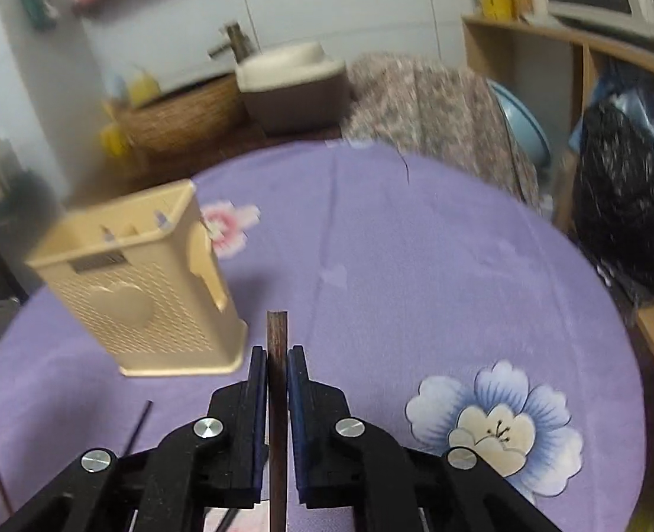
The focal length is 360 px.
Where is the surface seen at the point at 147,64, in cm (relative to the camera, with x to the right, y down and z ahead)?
(-59.8, -70.9, 100.8)

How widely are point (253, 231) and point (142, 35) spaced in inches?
40.31

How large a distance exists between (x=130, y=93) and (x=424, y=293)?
3.883 feet

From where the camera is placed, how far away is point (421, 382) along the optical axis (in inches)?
10.42

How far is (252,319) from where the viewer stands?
0.346 m

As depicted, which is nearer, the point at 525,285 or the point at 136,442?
the point at 136,442

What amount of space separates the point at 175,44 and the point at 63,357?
108.9 cm

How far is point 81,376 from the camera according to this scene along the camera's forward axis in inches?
12.25

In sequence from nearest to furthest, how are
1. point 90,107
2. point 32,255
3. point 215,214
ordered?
point 32,255
point 215,214
point 90,107

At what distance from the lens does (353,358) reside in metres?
0.294

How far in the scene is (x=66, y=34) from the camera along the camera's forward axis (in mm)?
793

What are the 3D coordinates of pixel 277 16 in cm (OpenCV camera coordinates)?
(-13.0, -79.5, 95.8)

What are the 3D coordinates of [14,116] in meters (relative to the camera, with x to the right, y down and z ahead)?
(-0.884, -0.443, 0.692)

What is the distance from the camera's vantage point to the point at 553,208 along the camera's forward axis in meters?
0.941

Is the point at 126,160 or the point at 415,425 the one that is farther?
the point at 126,160

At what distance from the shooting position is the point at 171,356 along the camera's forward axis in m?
0.290

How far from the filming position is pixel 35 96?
2.286 feet

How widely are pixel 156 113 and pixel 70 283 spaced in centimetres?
66.0

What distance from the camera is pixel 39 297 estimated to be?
1.458 feet

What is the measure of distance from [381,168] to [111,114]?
3.488 ft

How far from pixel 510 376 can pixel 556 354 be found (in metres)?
0.048

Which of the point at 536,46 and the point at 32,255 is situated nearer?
the point at 32,255

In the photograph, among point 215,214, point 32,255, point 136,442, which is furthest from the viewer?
point 215,214
